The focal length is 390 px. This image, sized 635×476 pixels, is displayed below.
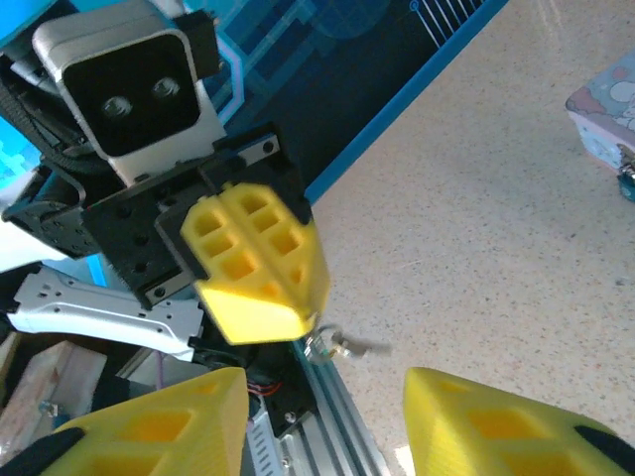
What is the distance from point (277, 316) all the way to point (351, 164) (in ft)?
1.931

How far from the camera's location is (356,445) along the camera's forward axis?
420 mm

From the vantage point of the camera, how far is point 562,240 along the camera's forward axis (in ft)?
1.253

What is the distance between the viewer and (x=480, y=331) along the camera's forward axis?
1.288 ft

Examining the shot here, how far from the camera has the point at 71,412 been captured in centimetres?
66.6

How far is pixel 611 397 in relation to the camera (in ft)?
0.983

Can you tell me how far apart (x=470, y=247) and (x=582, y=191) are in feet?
0.406

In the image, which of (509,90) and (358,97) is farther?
(358,97)

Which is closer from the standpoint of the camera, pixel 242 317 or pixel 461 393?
pixel 461 393

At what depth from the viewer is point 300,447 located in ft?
1.510

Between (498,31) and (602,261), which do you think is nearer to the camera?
(602,261)

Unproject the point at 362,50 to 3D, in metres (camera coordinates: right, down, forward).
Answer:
(0.075, -0.323, 0.663)

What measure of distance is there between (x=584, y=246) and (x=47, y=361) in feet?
2.831

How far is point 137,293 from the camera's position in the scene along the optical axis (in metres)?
0.194

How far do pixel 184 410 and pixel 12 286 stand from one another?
1.498 ft

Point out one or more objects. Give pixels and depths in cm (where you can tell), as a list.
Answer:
- key [342,345]
- tin [607,123]: 33.7 cm
- padlock [627,178]

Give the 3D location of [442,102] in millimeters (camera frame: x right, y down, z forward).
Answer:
(194, -213, 609)

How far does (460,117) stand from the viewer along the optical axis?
0.565 metres
